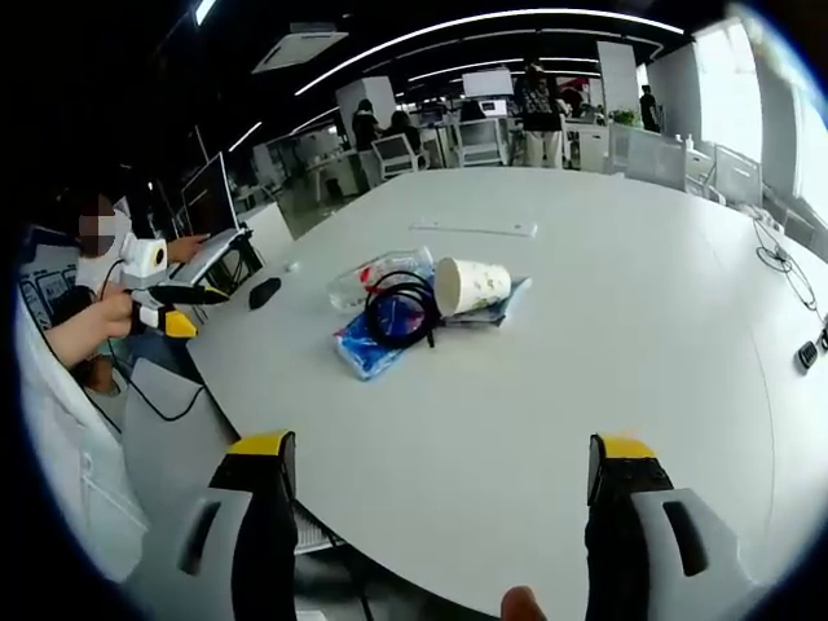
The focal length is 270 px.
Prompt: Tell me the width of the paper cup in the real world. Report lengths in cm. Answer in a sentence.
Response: For the paper cup, the width is 5.7 cm.

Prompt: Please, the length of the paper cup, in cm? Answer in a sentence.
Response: The true length of the paper cup, not its pixel size, is 9.5 cm.

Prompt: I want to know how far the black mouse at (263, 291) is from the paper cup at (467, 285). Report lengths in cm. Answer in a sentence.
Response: In the real scene, the black mouse at (263, 291) and the paper cup at (467, 285) are separated by 50.6 cm, point to point.

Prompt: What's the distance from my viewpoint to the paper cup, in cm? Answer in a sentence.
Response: The paper cup has a depth from the camera of 30.6 cm.

